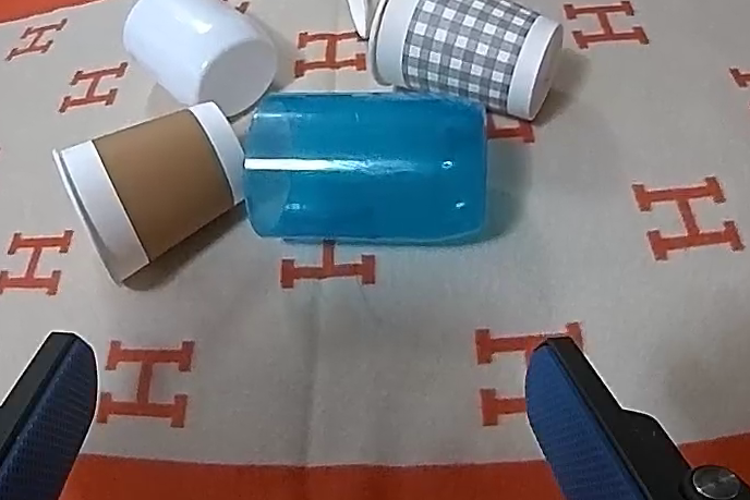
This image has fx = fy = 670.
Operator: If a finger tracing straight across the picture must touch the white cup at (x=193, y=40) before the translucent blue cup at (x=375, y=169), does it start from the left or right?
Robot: left
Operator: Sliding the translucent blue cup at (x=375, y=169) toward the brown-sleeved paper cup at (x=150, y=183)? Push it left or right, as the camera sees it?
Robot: left
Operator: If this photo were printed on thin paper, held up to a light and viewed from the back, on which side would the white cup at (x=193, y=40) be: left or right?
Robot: right
